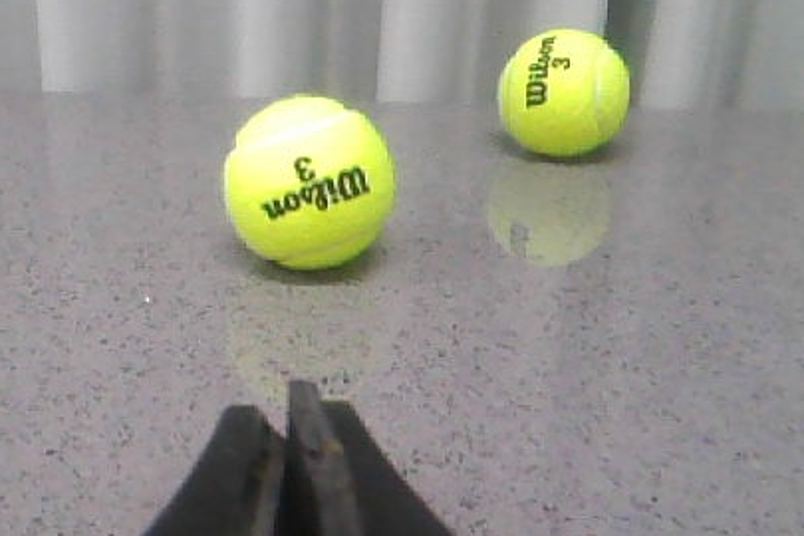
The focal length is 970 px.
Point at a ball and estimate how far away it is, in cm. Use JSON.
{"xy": [310, 183], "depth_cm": 36.4}
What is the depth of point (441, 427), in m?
0.29
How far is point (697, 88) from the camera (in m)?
0.66
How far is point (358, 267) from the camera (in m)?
0.40
